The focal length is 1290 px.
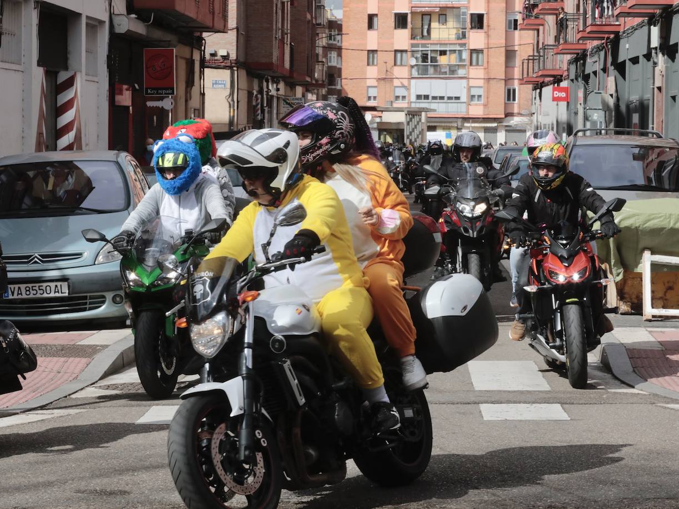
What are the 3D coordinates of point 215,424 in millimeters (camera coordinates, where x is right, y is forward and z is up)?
(-438, 4576, -601)

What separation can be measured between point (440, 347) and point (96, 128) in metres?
22.3

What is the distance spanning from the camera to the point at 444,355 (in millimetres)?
5787

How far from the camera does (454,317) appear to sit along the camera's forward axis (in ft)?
19.0

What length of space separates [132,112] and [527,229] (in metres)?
23.4

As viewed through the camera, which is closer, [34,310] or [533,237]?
[533,237]

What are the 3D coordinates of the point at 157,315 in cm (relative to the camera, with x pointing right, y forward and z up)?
(-120, 856, -40)

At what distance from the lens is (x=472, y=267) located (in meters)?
13.5

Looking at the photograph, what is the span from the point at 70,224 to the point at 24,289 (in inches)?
35.6

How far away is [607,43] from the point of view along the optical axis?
38.6 metres

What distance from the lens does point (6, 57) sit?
21340mm

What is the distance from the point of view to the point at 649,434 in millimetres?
7163

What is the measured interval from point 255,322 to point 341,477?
2.56ft

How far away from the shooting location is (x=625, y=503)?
5.23 metres

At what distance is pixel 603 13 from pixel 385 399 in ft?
112

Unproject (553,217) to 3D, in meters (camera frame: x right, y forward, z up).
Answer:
(1.56, 9.45, 0.27)

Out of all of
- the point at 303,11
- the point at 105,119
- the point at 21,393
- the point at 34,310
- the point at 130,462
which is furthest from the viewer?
the point at 303,11

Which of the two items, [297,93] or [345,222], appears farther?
[297,93]

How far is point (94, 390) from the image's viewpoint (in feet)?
30.3

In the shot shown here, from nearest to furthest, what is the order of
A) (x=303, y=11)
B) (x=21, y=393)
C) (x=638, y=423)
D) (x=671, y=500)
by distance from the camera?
(x=671, y=500) → (x=638, y=423) → (x=21, y=393) → (x=303, y=11)

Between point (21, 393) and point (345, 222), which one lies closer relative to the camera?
point (345, 222)

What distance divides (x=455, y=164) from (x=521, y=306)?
17.7ft

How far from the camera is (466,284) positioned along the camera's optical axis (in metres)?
5.95
